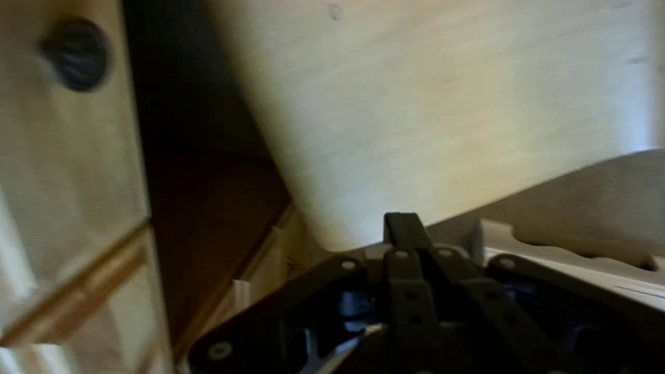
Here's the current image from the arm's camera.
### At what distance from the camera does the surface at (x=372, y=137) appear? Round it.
42 cm.

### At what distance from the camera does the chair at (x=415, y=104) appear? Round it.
40 cm.

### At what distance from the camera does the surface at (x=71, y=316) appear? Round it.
24 cm.

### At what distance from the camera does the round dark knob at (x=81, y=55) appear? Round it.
16 cm.

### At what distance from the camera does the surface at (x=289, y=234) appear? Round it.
81 cm.

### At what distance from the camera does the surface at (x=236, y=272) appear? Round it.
61 cm.

